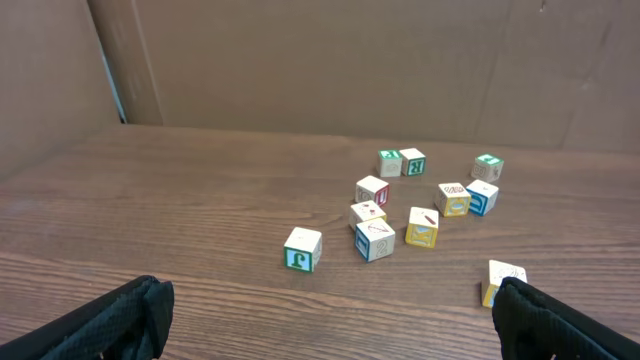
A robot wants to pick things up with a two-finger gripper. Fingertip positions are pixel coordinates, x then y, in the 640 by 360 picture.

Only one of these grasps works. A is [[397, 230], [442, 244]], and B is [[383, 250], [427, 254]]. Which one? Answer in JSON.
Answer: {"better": "A", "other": "misses"}

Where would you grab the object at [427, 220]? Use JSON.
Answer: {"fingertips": [[397, 228], [444, 237]]}

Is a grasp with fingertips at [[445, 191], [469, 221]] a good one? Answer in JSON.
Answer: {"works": true}

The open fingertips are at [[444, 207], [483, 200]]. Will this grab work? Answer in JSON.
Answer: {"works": false, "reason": "too_narrow"}

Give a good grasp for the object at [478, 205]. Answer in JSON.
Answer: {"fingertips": [[427, 198], [501, 212]]}

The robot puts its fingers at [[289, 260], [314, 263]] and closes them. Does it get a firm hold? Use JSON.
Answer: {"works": false, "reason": "too_narrow"}

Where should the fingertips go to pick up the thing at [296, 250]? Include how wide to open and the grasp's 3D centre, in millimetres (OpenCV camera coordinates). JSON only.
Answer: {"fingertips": [[281, 250], [328, 262]], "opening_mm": 52, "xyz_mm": [-18, 77, 333]}

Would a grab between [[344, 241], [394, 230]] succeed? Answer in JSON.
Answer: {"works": true}

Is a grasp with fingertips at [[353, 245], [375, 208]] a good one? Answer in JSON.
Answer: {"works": false, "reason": "blocked"}

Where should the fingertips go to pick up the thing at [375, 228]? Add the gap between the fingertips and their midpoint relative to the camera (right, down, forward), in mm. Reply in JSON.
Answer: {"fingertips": [[346, 219], [388, 258]], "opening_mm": 76, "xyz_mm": [48, 61, 358]}

